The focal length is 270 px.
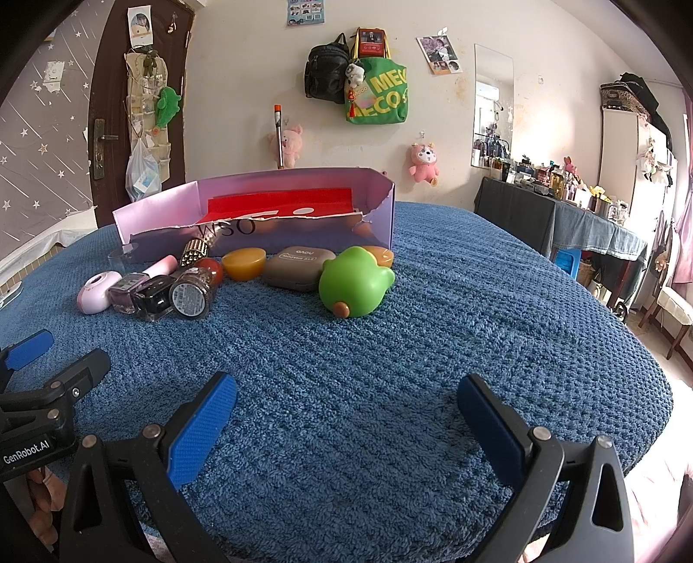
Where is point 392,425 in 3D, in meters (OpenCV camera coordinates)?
(0.018, 0.049, 0.096)

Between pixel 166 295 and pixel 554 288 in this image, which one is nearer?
pixel 166 295

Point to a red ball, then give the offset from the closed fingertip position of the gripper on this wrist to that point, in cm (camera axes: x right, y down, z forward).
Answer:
[210,266], offset (-10.2, -6.1, 4.8)

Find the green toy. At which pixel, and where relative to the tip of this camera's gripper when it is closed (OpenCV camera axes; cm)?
(355,282), offset (0.4, -4.7, 1.9)

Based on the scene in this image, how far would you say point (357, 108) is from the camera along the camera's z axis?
1043 millimetres

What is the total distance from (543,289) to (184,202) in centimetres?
49.9

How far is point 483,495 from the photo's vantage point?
0.214 feet

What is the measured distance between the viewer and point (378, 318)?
15.9cm

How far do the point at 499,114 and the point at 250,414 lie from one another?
6.195 feet

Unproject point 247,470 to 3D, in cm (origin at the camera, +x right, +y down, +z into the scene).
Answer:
(-3.6, 6.0, 7.6)

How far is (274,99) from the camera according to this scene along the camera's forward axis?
1.093 meters

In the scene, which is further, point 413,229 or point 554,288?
point 413,229

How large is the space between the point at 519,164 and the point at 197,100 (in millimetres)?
1963

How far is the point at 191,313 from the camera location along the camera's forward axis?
0.499 ft

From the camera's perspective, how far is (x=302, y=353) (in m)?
0.132

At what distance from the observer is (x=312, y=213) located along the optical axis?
37.3 centimetres

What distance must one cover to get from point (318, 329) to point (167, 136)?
4.924 ft

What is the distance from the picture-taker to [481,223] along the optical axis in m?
0.395

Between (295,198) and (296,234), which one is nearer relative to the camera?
(296,234)
